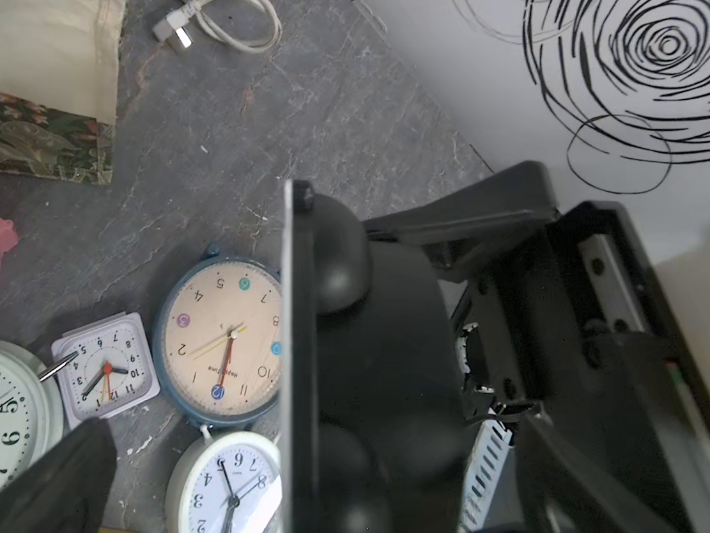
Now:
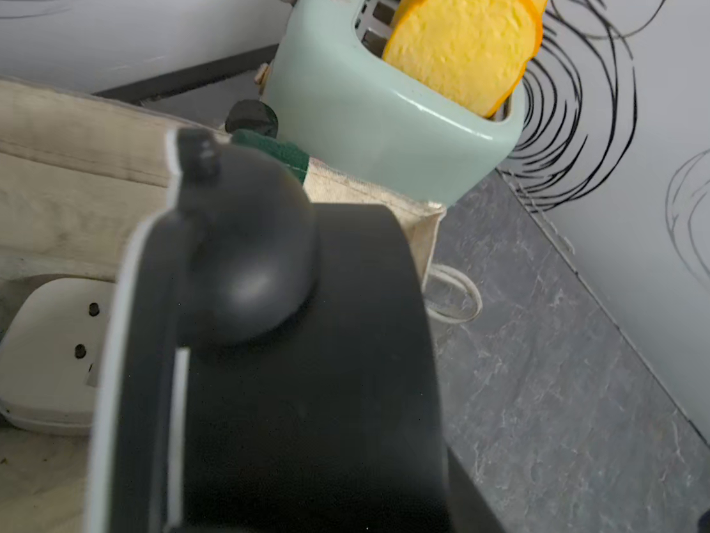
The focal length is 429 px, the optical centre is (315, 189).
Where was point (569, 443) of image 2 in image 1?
[369, 150]
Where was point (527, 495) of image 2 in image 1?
[333, 182]
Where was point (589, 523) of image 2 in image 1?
[382, 199]
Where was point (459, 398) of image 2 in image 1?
[274, 118]
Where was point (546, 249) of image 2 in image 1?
[356, 16]
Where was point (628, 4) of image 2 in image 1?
out of view
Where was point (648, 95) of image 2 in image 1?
out of view
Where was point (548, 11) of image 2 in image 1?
out of view
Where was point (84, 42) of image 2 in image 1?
out of view
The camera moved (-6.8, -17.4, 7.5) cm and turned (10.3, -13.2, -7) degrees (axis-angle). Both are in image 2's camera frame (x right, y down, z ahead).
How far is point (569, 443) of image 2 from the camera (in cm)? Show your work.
In image 1: (369, 150)
Lens distortion: small, but non-square pixels can throw off triangulation
Estimated depth ≈ 43.3 cm
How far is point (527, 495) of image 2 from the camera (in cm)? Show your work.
In image 1: (333, 182)
Lens distortion: small, but non-square pixels can throw off triangulation
Estimated depth ≈ 39.6 cm
